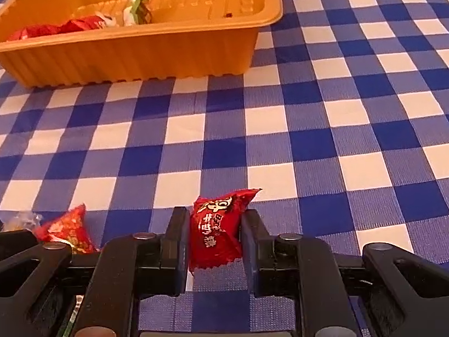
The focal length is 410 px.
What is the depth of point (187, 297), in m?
0.186
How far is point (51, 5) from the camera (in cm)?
42.8
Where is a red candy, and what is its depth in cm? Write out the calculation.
Pixel: (216, 226)
Endpoints: (208, 269), (227, 194)
Apparent span = √((227 - 208)² + (269 - 194)²) = 77 px
Real span ≈ 2.7 cm
Distance = focal length · real span / apparent span = 410 · 2.7 / 77 = 14.4 cm
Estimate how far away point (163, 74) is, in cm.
32.9
